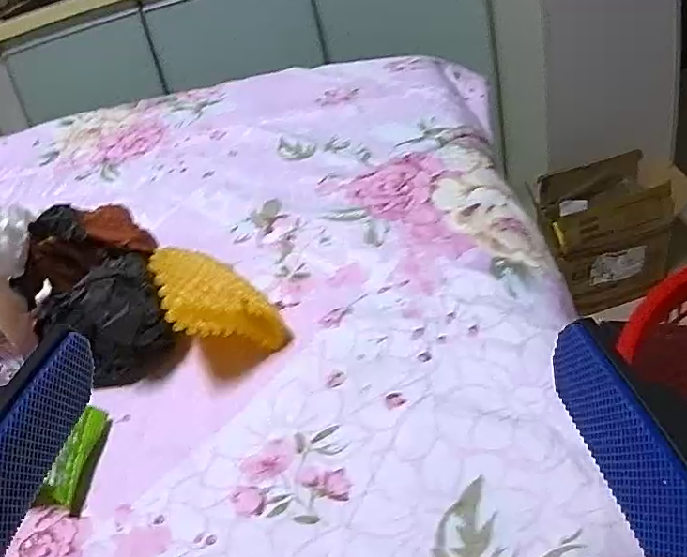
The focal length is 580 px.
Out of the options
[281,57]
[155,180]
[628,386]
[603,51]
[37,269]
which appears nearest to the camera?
[628,386]

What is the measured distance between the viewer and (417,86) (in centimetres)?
51.9

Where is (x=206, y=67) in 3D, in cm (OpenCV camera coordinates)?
(-29.6, -44.7, 115.5)

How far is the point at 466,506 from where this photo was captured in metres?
0.205

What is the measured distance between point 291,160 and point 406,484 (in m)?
0.289

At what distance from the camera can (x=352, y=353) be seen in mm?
278

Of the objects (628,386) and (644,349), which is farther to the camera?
(644,349)

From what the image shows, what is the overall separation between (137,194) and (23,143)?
0.249m

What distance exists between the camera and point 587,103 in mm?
1015

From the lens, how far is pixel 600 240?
1.023 metres

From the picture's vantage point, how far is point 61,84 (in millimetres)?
1140

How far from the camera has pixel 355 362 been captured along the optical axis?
0.274 meters

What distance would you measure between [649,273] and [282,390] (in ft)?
3.474

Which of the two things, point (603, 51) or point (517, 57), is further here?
point (517, 57)

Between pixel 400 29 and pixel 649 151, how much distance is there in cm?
60.9

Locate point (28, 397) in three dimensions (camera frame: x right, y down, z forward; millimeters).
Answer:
(-54, 23, 89)

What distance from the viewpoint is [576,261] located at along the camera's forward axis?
41.22 inches

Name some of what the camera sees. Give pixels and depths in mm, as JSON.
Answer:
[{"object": "cardboard box", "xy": [606, 222], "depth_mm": 1007}, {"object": "green wrapper", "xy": [76, 466], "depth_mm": 249}]
